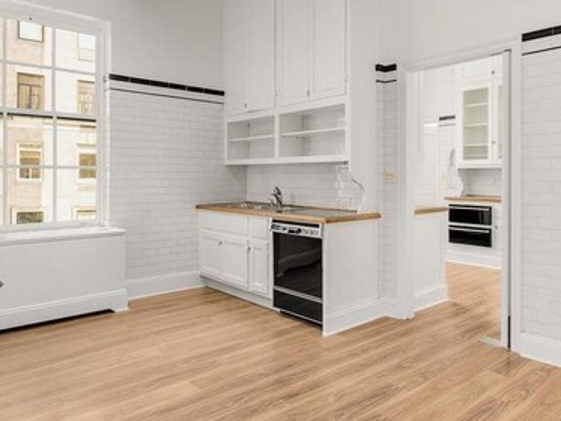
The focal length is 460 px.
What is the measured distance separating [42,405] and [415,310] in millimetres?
2898

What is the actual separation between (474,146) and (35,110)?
5190 millimetres

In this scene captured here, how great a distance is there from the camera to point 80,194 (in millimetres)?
4601

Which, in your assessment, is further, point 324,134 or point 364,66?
point 324,134

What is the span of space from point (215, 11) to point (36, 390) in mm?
4079

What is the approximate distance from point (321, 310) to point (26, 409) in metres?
1.96

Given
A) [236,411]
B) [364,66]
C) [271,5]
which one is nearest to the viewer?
[236,411]

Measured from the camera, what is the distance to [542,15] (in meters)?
2.89

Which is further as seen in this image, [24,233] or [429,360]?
[24,233]

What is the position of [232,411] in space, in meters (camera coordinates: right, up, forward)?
(-0.24, -1.04, 2.55)

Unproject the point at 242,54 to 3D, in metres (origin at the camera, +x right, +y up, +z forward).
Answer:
(-0.40, 1.68, 4.92)

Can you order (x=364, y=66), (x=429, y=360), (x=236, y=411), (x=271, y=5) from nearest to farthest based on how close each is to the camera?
(x=236, y=411)
(x=429, y=360)
(x=364, y=66)
(x=271, y=5)

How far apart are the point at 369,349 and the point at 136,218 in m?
2.67

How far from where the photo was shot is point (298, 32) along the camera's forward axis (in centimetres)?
418

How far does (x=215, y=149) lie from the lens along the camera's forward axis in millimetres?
5290

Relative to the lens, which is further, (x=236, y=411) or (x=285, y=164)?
(x=285, y=164)

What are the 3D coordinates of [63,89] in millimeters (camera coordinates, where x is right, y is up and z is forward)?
(-2028, 1154, 4444)

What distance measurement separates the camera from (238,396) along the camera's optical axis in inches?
107

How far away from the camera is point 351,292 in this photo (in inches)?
149

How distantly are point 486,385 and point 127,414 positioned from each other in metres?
2.01

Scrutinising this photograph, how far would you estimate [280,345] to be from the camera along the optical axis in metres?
3.46

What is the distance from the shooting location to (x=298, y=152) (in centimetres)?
474

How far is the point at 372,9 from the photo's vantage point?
3.82 m
